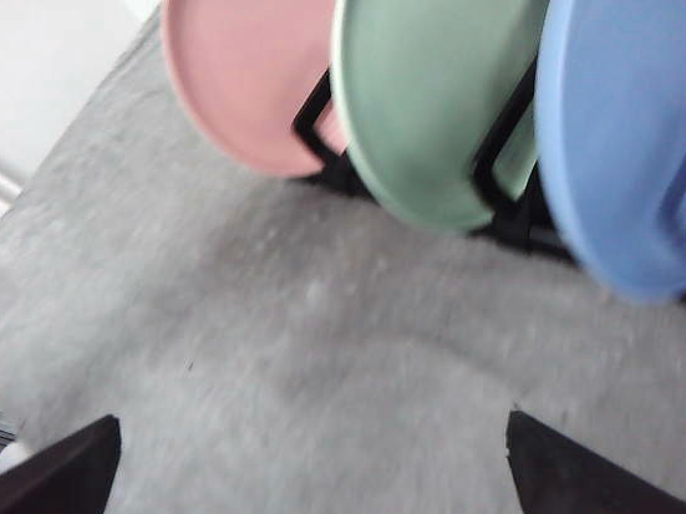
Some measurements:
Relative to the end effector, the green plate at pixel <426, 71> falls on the right.
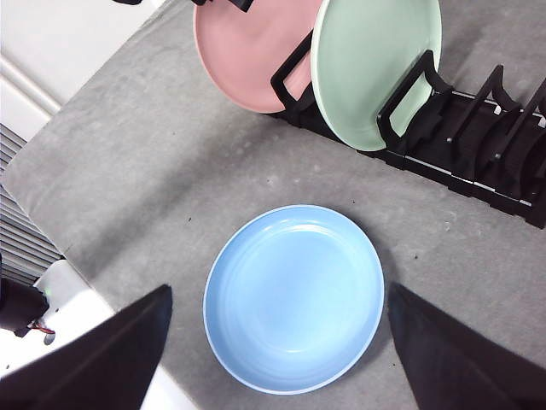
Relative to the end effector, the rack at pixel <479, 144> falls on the right.
